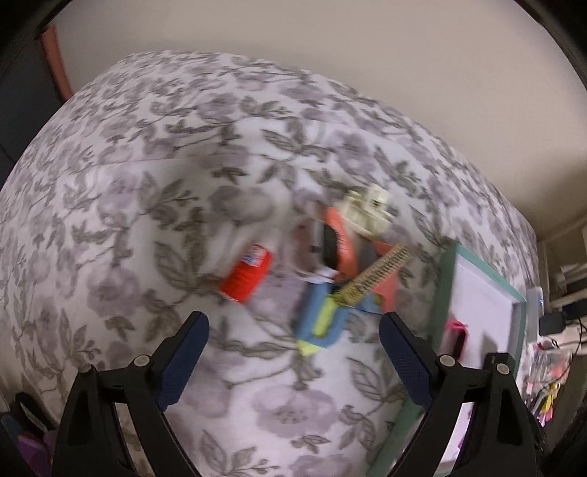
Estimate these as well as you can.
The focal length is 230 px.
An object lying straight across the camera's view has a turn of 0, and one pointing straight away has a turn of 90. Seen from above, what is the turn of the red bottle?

About 56 degrees

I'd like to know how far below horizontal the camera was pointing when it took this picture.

About 67 degrees

